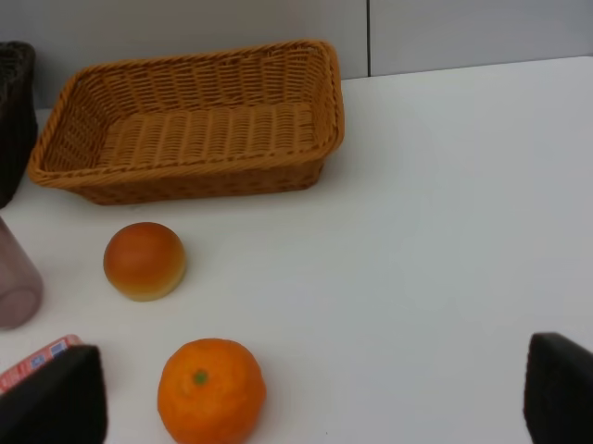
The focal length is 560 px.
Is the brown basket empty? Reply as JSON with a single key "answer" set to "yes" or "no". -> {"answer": "yes"}
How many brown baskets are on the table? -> There is one brown basket on the table.
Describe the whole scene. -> A white tabletop holds a brown woven basket at the back, with a round brown bun-like item and an orange fruit with a green stem spot in front of it. Along the left edge are parts of a dark object, a mauve cylindrical item and a pink-and-white item. Dark, blurry gripper fingers show at the lower left and right, and the right side of the table is mostly bare.
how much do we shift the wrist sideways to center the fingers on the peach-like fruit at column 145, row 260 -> 12.4 centimeters to the left
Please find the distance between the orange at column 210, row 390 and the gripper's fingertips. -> 25.5 centimeters
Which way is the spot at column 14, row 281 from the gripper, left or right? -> Left
